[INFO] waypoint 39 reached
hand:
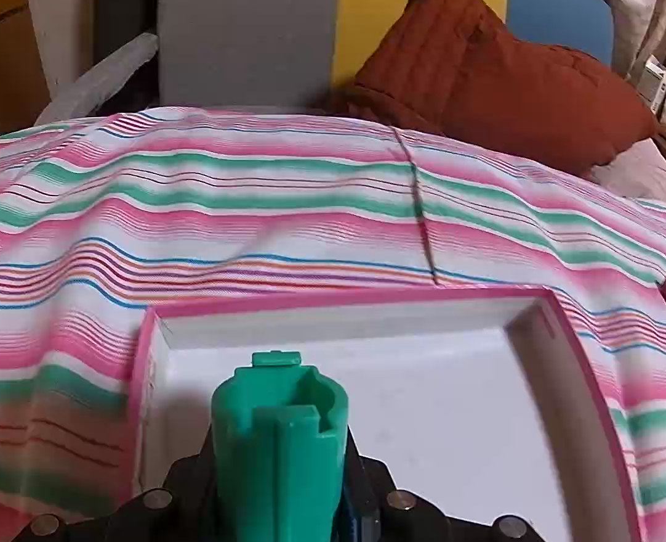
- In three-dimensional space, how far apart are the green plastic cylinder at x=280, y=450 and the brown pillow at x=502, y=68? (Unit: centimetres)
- Roughly 47.8 cm.
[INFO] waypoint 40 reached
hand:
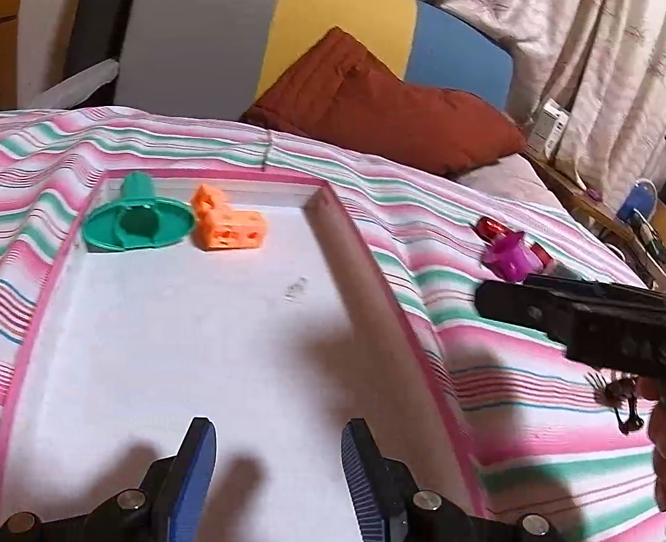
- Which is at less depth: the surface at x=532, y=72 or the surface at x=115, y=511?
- The surface at x=115, y=511.
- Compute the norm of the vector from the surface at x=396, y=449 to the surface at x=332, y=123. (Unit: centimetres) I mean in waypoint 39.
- Roughly 26.6 cm.
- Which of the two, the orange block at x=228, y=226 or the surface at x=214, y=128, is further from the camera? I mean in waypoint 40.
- The surface at x=214, y=128.
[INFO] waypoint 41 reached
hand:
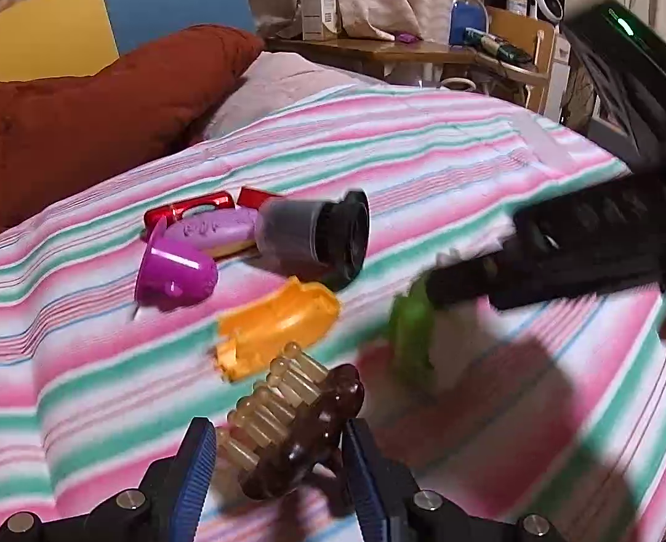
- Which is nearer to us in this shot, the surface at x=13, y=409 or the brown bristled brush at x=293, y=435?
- The brown bristled brush at x=293, y=435.
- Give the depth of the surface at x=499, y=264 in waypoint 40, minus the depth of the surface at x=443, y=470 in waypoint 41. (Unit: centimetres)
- 21.6 cm.
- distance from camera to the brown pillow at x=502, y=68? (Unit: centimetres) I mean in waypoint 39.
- Roughly 38.0 cm.
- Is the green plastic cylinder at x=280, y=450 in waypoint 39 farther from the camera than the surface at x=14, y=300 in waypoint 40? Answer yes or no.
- No.
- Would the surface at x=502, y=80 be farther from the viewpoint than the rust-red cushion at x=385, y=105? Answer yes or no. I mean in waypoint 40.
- Yes.
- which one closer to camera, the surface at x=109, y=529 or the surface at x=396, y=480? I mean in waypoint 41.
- The surface at x=109, y=529.
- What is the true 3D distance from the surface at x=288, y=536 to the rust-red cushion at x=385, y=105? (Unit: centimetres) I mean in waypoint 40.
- Roughly 61.3 cm.
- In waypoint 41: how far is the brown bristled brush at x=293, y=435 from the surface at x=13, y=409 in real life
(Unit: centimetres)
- Roughly 18.4 cm.
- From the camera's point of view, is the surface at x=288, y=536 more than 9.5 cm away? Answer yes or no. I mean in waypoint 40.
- Yes.
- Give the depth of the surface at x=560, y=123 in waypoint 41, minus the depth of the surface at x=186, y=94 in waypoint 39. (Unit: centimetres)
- 122.3 cm.
